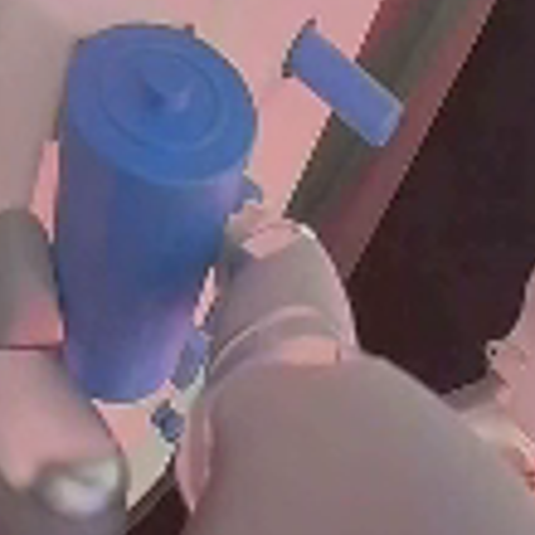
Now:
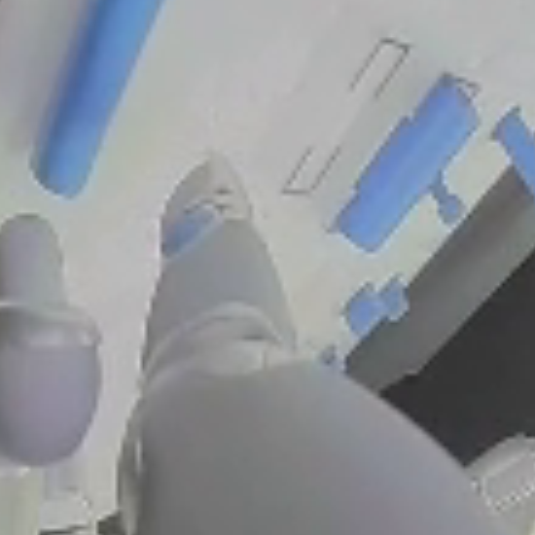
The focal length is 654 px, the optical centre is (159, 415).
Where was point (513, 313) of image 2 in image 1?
[409, 234]
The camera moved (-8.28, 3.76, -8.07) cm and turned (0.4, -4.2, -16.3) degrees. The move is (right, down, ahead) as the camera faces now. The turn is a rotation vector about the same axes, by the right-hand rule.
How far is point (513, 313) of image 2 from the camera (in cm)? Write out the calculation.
Match in image 1: (409, 234)
Lens distortion: too large to triangulate
Depth ≈ 76.9 cm
